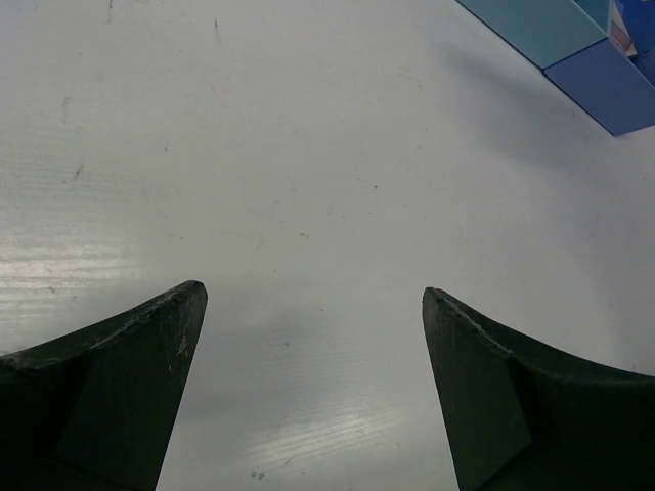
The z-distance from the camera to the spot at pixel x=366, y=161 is 32 cm.
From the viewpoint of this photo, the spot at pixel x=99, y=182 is 23 cm away.
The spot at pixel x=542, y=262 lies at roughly 43 cm from the camera.
